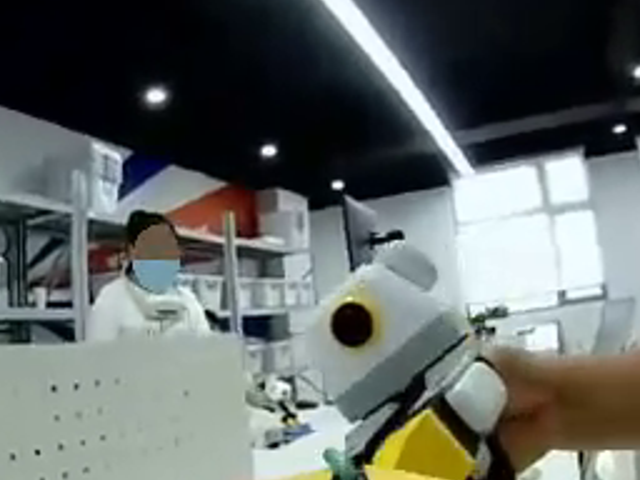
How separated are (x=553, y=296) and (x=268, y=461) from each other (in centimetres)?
487.1

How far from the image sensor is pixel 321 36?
3350 mm

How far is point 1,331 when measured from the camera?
262.2 centimetres

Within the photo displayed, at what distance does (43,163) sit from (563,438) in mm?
3498

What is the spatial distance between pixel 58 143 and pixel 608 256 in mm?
5401

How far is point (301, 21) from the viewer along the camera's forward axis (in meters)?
3.157

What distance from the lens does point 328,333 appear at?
264 mm

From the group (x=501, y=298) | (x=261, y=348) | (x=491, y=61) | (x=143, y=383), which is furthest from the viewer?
(x=501, y=298)

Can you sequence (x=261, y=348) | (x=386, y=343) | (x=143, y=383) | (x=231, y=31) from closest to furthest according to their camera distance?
(x=386, y=343)
(x=143, y=383)
(x=231, y=31)
(x=261, y=348)

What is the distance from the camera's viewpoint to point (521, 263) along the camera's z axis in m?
5.614

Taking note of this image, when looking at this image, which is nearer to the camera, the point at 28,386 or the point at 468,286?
the point at 28,386

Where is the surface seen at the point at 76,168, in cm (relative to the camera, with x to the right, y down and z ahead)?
(-143.1, -40.6, 284.6)

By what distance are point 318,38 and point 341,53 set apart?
0.878 feet

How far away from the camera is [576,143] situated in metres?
5.484

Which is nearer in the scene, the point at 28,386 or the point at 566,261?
the point at 28,386

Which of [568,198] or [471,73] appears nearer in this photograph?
[471,73]

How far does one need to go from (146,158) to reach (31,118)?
1172 millimetres

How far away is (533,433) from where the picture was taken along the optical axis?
0.865 feet

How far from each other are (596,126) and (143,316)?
16.791 ft

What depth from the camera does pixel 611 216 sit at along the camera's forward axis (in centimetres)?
526.2

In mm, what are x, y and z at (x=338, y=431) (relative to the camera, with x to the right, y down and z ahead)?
(58, 626, 1652)

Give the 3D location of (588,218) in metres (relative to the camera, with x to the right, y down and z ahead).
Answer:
(2.998, -0.221, 5.366)

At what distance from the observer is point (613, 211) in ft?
17.257
